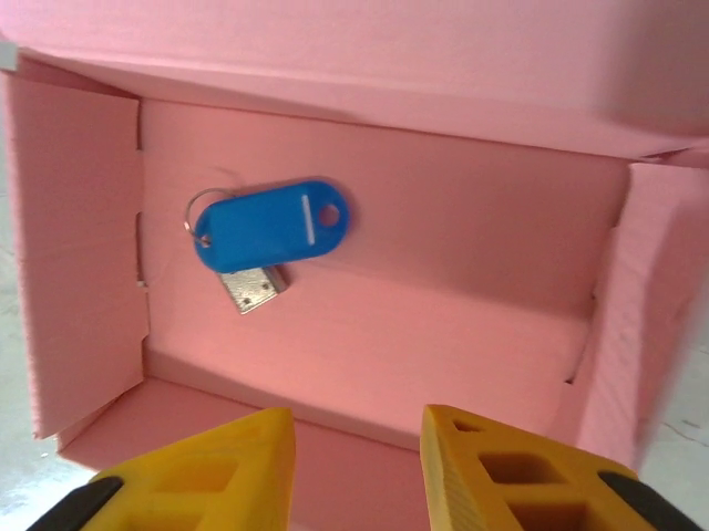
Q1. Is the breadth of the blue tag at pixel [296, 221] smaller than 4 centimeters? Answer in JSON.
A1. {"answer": true}

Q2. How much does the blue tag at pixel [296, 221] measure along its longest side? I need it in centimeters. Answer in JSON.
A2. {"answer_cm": 4.8}

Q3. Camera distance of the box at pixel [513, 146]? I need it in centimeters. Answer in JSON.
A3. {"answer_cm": 11.2}

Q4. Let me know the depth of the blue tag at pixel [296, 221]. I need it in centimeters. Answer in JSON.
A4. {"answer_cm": 12.5}

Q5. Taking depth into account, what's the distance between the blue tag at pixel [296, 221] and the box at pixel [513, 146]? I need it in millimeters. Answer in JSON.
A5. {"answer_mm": 62}

